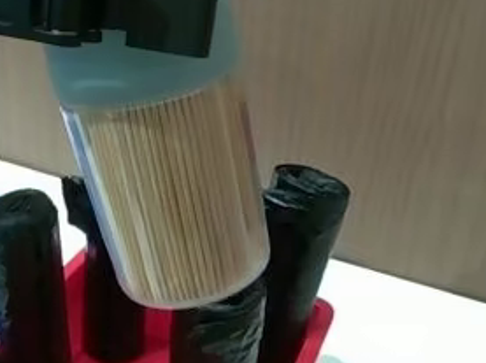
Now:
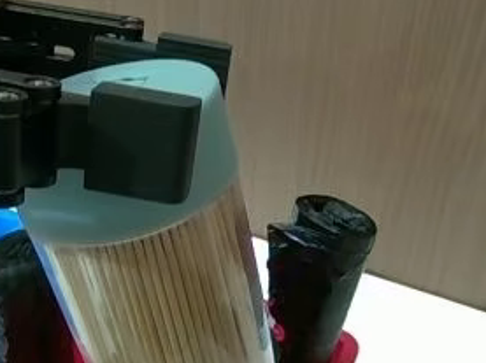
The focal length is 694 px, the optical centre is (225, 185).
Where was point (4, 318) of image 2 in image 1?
[5, 267]
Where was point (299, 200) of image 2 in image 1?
[277, 168]
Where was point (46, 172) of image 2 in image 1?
[95, 29]
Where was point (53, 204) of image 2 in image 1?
[97, 73]
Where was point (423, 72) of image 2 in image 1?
[387, 64]
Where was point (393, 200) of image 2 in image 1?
[362, 188]
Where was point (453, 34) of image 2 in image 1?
[414, 27]
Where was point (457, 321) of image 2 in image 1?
[423, 301]
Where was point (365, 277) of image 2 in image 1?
[336, 264]
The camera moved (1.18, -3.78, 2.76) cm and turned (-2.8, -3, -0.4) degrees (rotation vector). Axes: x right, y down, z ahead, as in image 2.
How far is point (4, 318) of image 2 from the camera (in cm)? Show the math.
Same point in image 1: (5, 267)
Lens distortion: small
Corrected for the turn = (5, 267) rotated by (2.8, 3, 0.4) degrees = (45, 230)
Disparity in y = 230 − 318 = -88 px
Pixels from centre = 230 − 185 = 45 px
Depth = (focal length × move down − pixels from centre × move ahead) / disparity = (694 × (-3.78) − 45 × 2.76) / (-88) = (-2623.32 − 124.2) / (-88) = -2747.52 / (-88) = 31.2 cm
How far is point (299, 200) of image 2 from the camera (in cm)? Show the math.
Same point in image 1: (277, 168)
Lens distortion: small
Corrected for the turn = (277, 168) rotated by (2.8, 3, 0.4) degrees = (314, 134)
Disparity in y = 134 − 200 = -66 px
Pixels from centre = 134 − 185 = -51 px
Depth = (focal length × move down − pixels from centre × move ahead) / disparity = (694 × (-3.78) − (-51) × 2.76) / (-66) = (-2623.32 − (-140.76)) / (-66) = -2482.56 / (-66) = 37.6 cm
